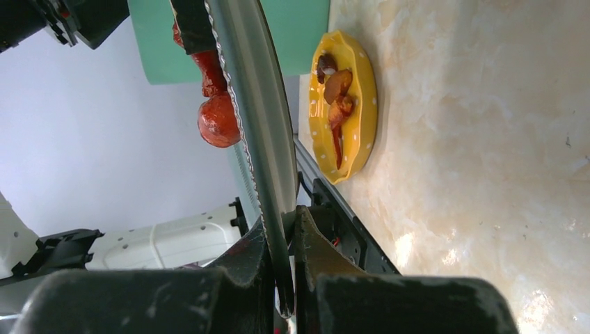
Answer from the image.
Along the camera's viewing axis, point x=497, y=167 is 185 millimeters out.
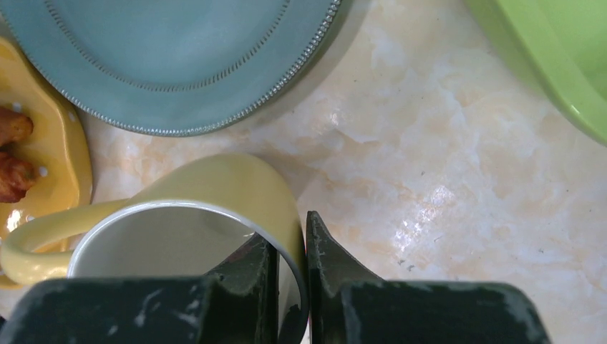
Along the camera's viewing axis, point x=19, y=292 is 260 millimeters out.
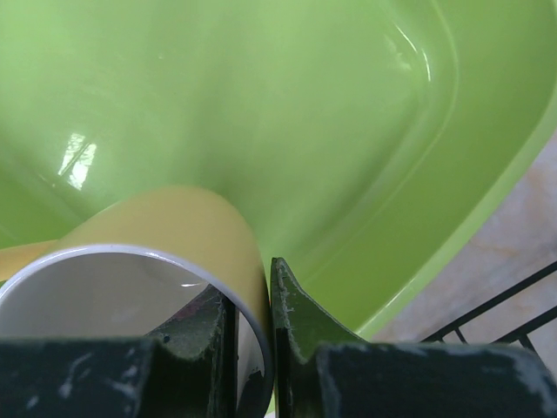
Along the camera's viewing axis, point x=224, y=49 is 229 millimeters out.
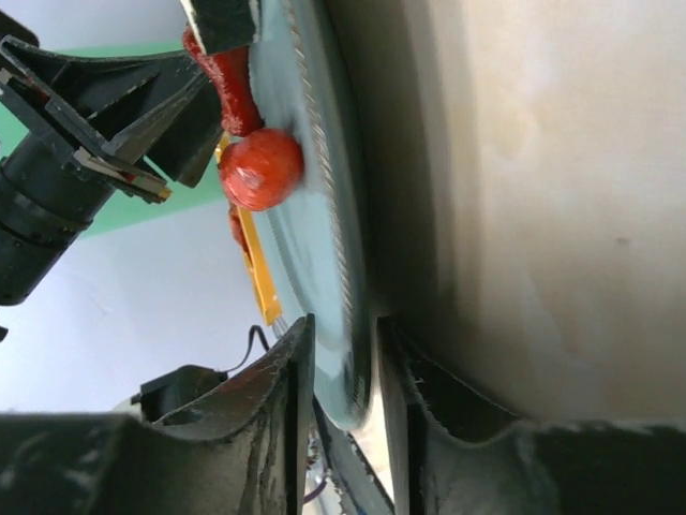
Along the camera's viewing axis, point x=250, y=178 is 151 millimeters out.
